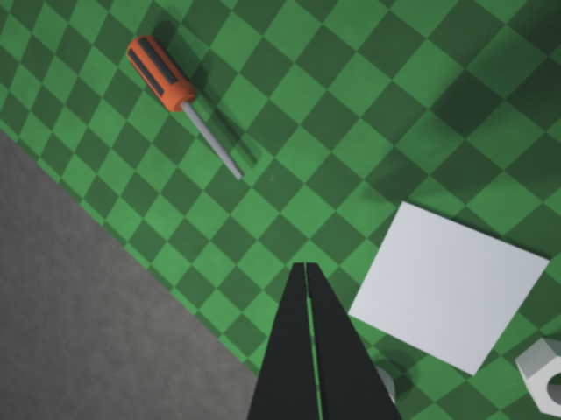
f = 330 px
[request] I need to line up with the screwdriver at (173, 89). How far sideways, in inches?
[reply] Left by 3.4 in.
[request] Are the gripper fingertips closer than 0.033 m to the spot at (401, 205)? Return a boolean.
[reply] False
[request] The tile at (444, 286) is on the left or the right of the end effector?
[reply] Right.
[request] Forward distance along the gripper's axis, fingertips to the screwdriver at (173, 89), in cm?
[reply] About 8.3 cm.
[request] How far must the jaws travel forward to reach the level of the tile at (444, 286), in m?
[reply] About 0.022 m.
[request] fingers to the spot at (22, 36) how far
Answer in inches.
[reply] About 12.4 in.
